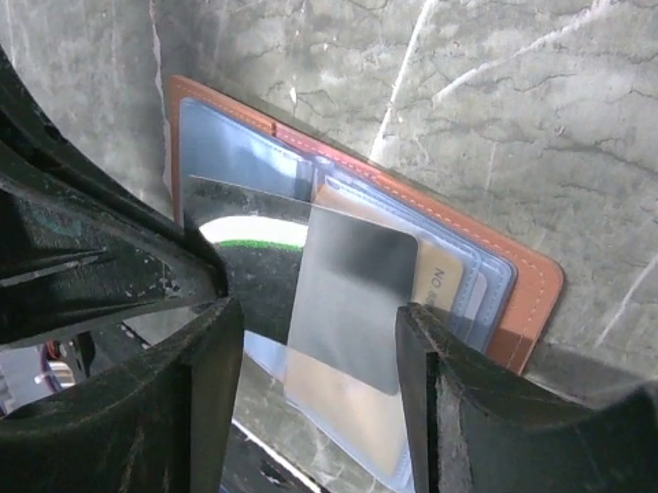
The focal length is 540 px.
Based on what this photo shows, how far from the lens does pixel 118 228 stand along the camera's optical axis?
176mm

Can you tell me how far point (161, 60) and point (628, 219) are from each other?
0.614 ft

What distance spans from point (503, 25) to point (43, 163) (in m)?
0.156

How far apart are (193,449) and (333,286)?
0.257ft

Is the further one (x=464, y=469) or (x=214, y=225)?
(x=214, y=225)

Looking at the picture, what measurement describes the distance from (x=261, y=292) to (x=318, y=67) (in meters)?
0.078

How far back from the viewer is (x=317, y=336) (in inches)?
7.10

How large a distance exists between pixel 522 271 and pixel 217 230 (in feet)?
0.368

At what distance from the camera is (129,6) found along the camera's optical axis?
228 mm

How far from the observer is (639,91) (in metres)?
0.103

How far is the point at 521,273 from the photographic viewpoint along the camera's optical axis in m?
0.132

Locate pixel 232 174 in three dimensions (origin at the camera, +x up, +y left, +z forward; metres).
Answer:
(0.026, 0.035, 0.194)

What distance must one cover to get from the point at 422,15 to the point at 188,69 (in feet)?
0.365

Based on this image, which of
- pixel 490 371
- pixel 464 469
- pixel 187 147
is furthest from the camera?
pixel 187 147

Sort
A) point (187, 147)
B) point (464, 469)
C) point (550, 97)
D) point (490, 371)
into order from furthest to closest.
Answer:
point (187, 147) → point (550, 97) → point (490, 371) → point (464, 469)

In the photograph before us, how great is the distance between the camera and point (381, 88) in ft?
0.483

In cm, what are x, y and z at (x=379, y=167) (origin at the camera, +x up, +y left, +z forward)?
(2.3, -1.5, 15.6)

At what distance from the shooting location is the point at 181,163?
214 millimetres

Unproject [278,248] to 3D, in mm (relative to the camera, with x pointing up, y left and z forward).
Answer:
(-1, 17, 180)

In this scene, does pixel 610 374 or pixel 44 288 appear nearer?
pixel 610 374

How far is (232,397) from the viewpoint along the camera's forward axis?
13.8cm

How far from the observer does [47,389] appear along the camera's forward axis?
52.3 centimetres
